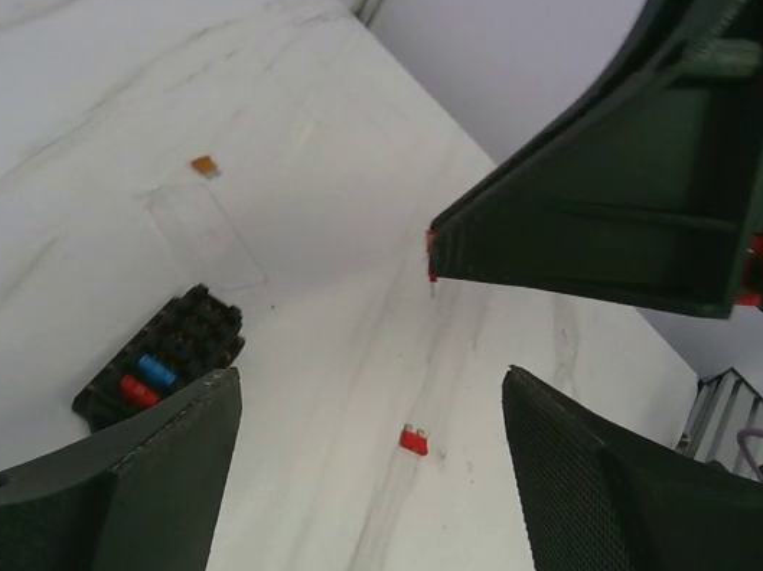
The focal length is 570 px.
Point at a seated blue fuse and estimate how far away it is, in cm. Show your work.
Pixel: (150, 369)
Opposite edges: (139, 361), (171, 384)
Size in the image = √((171 - 139)² + (384 - 361)²) = 39 px
Real size ≈ 1.9 cm
Depth = focal length · real size / size in the image = 570 · 1.9 / 39 = 27.8 cm
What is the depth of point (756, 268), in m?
0.146
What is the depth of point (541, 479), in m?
0.116
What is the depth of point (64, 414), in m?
0.276
